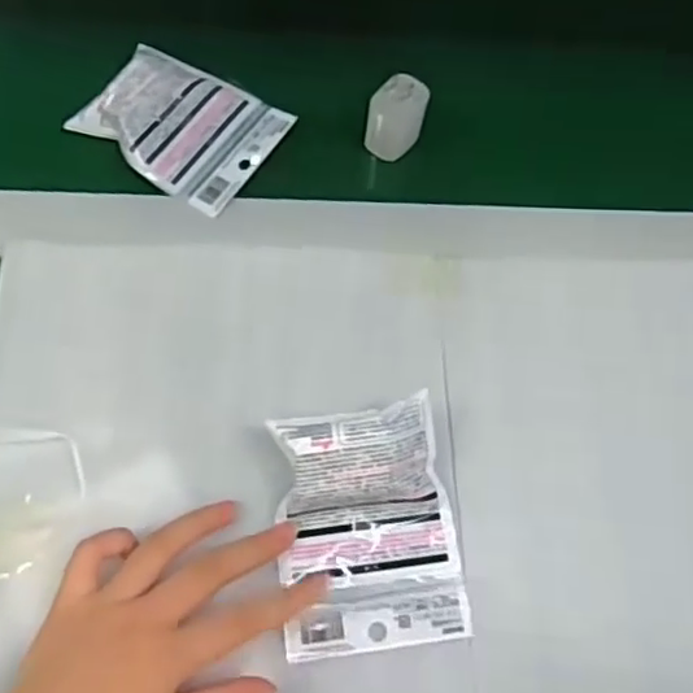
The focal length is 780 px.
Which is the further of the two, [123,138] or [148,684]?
[123,138]

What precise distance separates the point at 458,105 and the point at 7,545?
61.4 centimetres

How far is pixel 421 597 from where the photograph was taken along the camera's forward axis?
1.410 feet

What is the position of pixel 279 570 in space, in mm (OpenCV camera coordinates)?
(-36, 119, 431)

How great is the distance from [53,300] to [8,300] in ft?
0.085

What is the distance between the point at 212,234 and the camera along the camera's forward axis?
50.8cm

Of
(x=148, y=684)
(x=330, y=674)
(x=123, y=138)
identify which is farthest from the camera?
(x=123, y=138)

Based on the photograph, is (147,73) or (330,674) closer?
(330,674)

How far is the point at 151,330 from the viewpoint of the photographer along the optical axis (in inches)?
19.10

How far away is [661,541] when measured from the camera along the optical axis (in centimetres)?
44.3

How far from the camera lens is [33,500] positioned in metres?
0.434

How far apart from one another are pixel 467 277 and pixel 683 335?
0.469 feet

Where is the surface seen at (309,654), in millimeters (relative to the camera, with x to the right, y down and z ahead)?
(-19, 156, 415)

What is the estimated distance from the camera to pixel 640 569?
0.435 meters

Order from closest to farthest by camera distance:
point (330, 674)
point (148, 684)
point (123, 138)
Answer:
point (148, 684) < point (330, 674) < point (123, 138)

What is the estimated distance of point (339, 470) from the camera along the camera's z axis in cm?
42.2

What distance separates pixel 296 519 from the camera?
0.436 meters

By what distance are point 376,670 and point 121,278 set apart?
0.274m

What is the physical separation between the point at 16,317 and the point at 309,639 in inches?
9.89

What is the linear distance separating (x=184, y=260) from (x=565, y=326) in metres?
0.248

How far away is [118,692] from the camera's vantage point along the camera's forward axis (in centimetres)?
36.9

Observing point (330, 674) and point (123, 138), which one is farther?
point (123, 138)

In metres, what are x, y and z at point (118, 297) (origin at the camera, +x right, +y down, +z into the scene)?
(-0.144, -0.033, 0.488)
